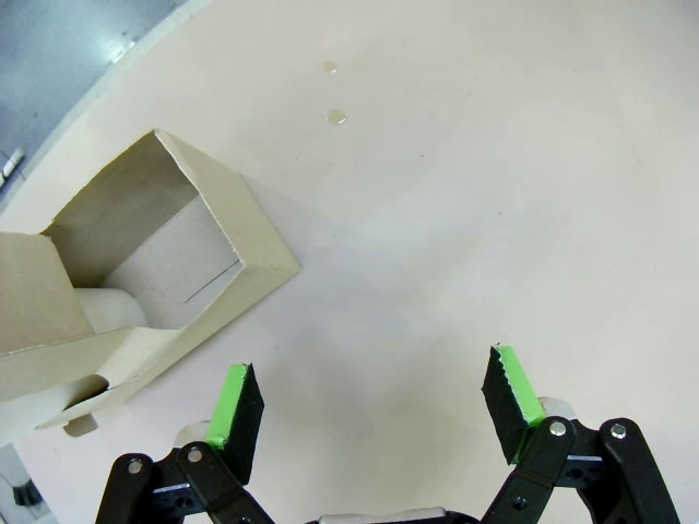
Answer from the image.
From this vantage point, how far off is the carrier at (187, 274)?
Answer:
~26.2 centimeters
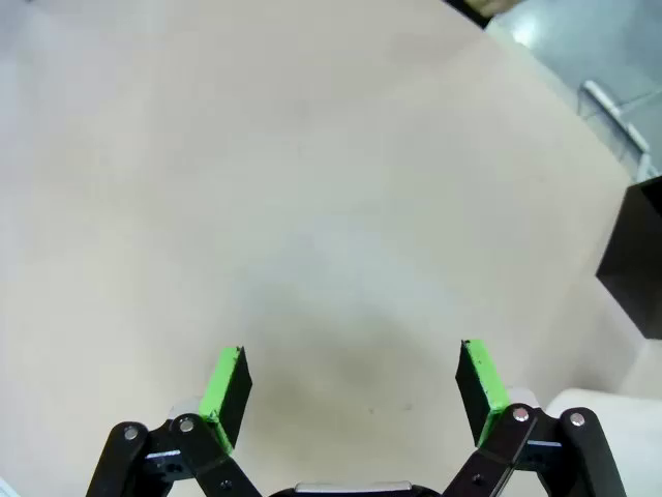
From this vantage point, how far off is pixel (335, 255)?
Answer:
~25.4 centimeters
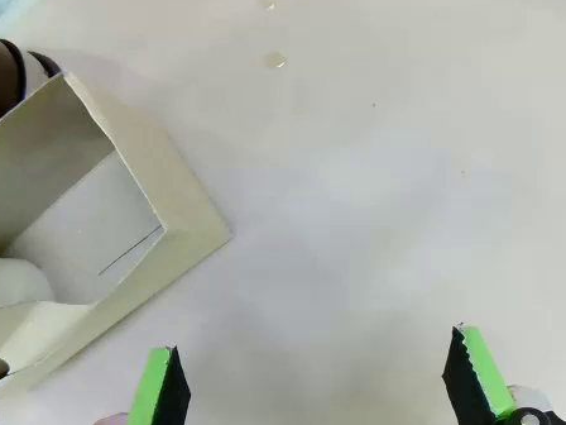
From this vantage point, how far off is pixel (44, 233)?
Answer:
~27.0 centimeters
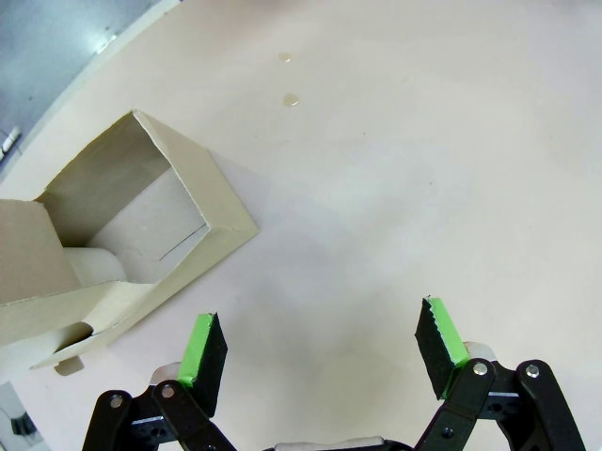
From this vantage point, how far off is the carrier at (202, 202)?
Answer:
~17.4 centimeters
